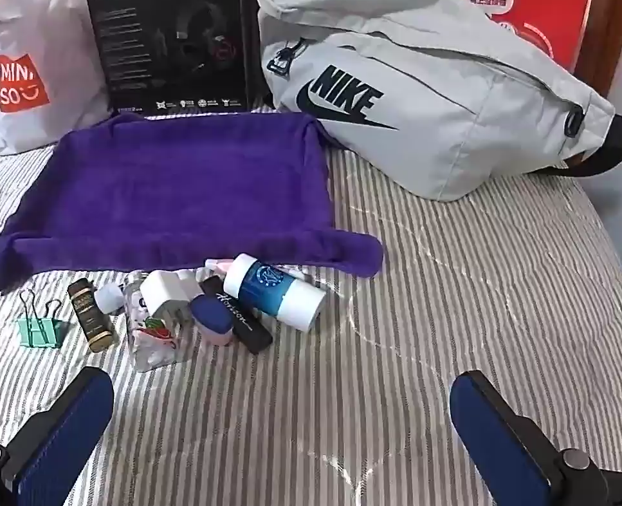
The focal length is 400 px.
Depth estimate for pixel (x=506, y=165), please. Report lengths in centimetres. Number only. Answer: 37.7
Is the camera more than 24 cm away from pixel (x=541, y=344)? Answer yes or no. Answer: yes
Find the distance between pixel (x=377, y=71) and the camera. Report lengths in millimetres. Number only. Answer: 380
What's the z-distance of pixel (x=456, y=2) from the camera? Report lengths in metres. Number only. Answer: 0.331
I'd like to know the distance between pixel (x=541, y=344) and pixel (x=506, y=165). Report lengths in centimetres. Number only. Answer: 18.6
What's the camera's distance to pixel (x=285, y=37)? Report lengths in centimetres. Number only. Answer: 45.0
